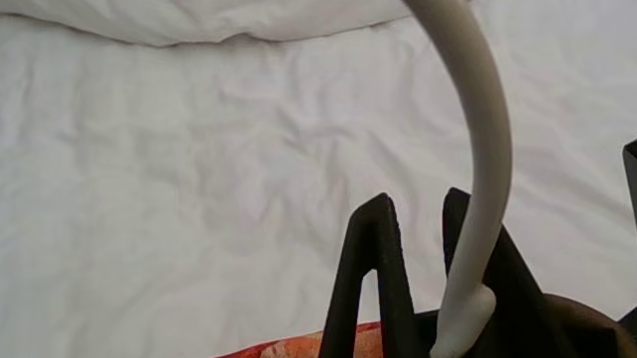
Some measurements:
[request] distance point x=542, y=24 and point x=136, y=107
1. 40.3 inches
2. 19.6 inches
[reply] 2.
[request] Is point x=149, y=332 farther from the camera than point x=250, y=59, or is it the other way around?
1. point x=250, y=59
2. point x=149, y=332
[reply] 1.
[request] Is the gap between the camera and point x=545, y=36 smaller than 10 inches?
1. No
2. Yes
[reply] 1.
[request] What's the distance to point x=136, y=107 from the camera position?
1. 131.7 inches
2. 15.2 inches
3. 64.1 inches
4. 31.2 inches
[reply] 4.
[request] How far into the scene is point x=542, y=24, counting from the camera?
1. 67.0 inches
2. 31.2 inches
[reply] 2.
